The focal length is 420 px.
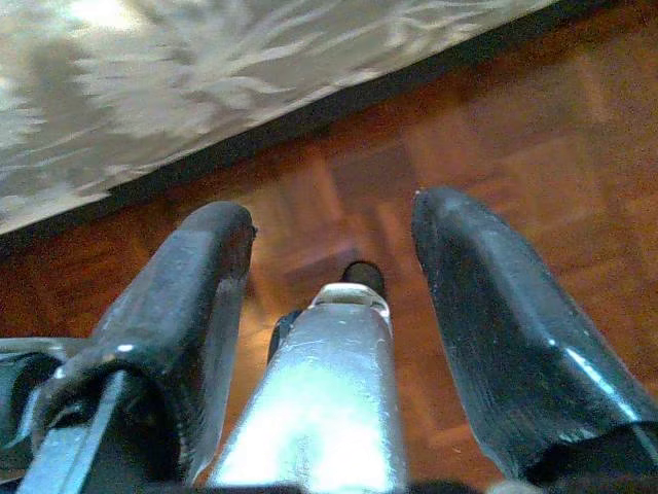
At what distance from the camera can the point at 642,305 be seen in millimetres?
697

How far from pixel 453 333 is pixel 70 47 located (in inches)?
13.42

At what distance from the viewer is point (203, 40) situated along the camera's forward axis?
0.33 metres

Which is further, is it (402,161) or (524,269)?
(402,161)

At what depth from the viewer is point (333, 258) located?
0.70 meters

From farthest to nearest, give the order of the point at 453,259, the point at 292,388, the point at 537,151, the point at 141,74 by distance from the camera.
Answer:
the point at 537,151 → the point at 141,74 → the point at 292,388 → the point at 453,259

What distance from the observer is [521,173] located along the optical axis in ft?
2.26

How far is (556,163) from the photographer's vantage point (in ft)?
2.26

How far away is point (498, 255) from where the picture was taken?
0.213 feet

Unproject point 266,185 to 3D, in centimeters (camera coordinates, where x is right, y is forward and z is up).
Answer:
(-10.3, 69.5, 9.9)

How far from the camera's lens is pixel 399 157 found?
27.14 inches

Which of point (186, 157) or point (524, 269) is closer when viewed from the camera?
point (524, 269)

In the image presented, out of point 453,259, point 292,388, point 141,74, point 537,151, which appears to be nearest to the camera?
point 453,259

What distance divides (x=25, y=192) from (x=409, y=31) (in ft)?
1.47

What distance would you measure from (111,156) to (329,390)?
0.40 m

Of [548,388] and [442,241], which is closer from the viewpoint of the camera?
[548,388]

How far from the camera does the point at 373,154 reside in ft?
2.26

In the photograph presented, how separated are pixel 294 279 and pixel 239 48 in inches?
16.64

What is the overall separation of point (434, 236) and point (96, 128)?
15.24 inches

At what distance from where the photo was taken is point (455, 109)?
2.230ft

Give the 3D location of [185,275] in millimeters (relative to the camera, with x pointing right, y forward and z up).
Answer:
(-22, 63, -5)

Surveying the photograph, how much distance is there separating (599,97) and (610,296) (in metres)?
0.34

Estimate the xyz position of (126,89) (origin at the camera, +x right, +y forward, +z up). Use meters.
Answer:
(-0.168, 0.343, 0.130)
